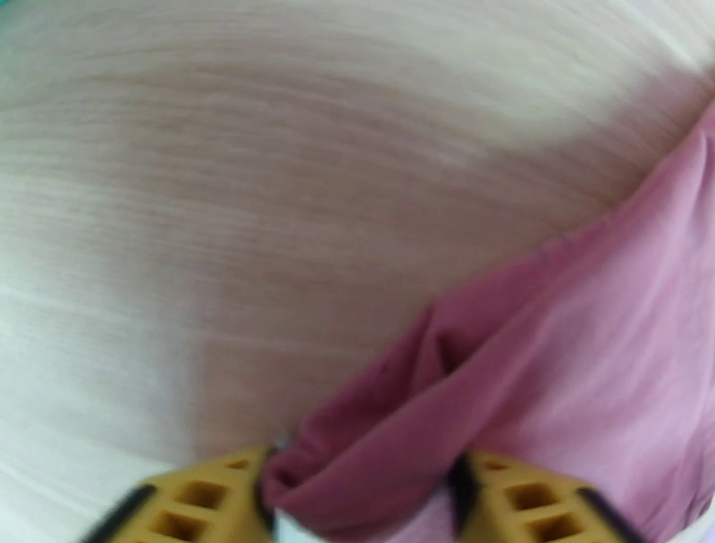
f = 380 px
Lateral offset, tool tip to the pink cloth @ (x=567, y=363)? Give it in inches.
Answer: right by 2.1in
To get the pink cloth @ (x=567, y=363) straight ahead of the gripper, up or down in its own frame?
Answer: up
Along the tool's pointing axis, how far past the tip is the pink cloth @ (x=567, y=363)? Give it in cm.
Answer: ~1.0cm
